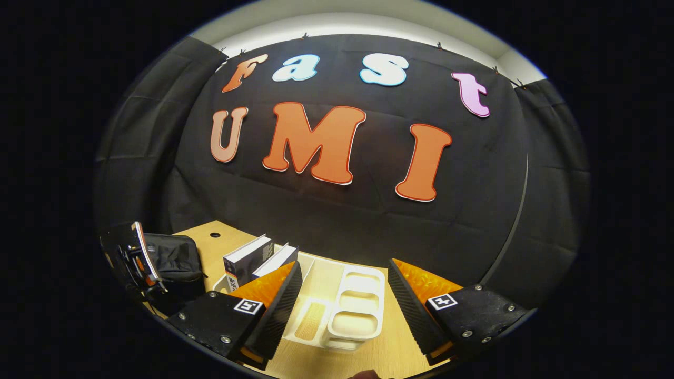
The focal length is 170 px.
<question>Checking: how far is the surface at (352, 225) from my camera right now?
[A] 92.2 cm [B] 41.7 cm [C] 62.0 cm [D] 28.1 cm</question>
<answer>[C]</answer>
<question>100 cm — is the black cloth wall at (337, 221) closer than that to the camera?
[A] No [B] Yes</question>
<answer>[B]</answer>
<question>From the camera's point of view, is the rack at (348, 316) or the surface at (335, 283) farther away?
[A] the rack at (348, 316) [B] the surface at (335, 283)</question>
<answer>[B]</answer>
